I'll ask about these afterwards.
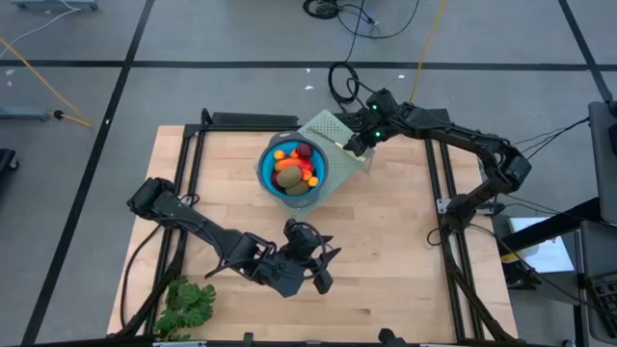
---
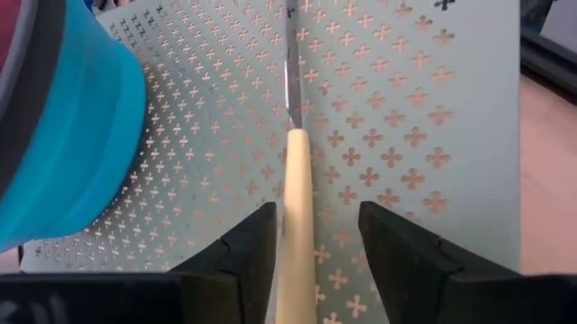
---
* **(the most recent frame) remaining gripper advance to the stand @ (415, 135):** 0.5 inches.
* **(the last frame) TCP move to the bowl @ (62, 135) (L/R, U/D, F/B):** Left: 4.4 inches, up: 0.9 inches, forward: 1.2 inches.
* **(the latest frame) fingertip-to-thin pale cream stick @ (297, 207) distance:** 0.4 inches.
